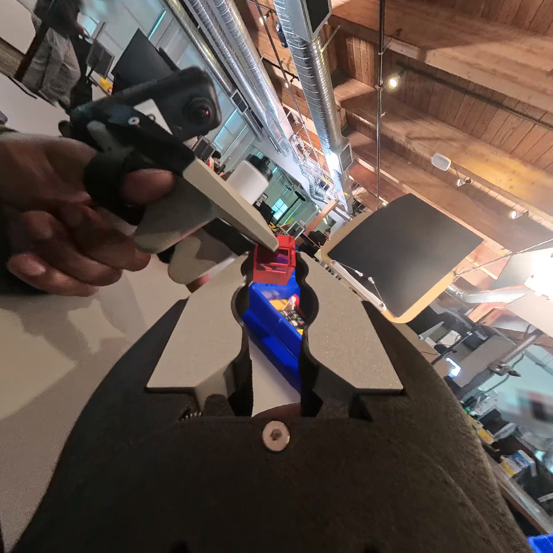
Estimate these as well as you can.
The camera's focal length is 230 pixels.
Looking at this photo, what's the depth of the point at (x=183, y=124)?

20.0 centimetres.

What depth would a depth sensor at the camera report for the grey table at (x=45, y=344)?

13.7 centimetres.

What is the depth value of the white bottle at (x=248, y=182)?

47.0 centimetres.

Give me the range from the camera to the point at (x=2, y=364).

11.6 centimetres.

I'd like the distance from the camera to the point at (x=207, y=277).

17.8 centimetres.

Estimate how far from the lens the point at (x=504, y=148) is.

281.0 centimetres.

